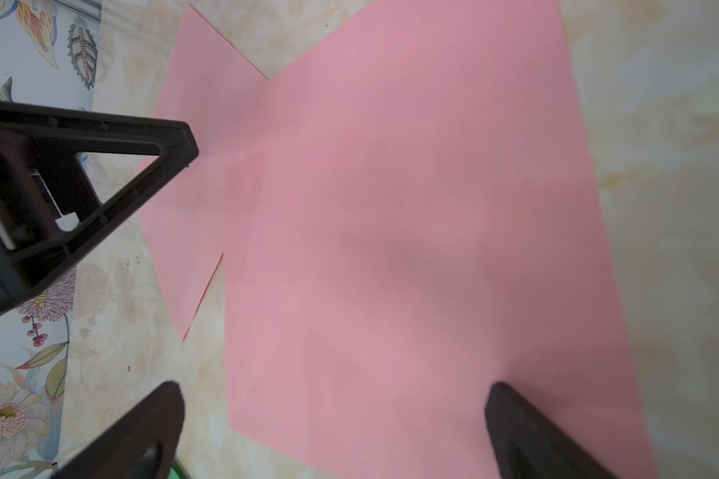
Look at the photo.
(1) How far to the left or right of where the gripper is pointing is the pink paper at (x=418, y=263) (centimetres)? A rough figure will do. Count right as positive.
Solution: +3
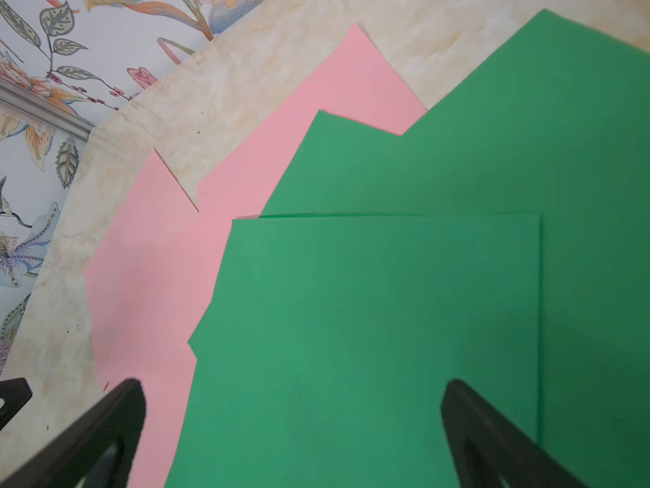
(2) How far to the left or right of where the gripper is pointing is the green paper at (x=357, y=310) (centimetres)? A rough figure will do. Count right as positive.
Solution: +3
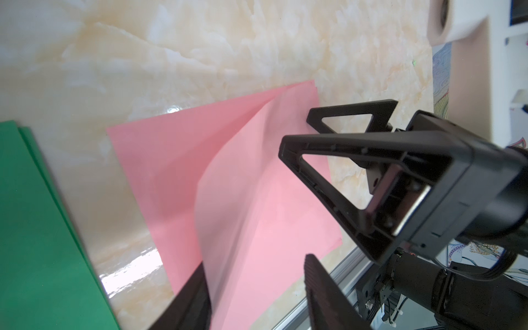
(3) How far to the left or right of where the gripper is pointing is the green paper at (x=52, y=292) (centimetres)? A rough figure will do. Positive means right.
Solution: -12
